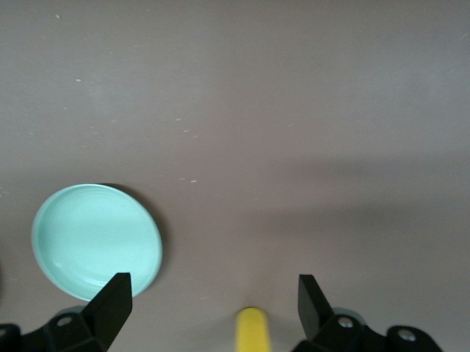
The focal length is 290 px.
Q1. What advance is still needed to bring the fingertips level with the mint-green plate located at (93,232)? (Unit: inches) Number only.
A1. 11.4

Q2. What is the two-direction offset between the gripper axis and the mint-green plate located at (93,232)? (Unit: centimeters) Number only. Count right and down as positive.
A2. -21.9, 6.4

